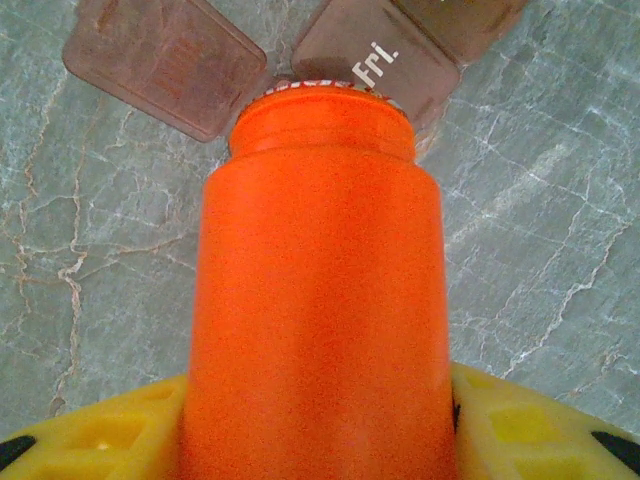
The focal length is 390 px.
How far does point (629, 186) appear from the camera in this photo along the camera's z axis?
137 millimetres

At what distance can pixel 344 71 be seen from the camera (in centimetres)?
10.2

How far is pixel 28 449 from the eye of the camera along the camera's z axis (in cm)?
5.8

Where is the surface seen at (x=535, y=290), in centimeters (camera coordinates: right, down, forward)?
(8.4, 1.9, 14.9)

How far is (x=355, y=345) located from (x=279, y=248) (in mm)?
20

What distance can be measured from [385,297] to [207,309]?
0.102ft

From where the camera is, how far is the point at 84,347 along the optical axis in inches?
5.86

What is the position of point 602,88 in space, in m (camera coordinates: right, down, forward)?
(0.092, -0.049, 0.125)

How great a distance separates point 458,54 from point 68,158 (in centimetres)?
12.2

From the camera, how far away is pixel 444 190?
0.441 feet

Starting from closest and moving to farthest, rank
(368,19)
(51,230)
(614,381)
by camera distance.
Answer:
(368,19)
(51,230)
(614,381)

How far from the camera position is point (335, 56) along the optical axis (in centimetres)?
10.1

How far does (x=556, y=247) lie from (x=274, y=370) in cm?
12.7

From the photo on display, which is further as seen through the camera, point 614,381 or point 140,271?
point 614,381

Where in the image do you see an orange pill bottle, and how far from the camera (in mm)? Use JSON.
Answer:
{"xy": [320, 300], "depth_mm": 62}

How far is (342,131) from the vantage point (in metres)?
0.07

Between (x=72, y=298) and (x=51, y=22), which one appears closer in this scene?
(x=51, y=22)

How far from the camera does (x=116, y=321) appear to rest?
146 mm
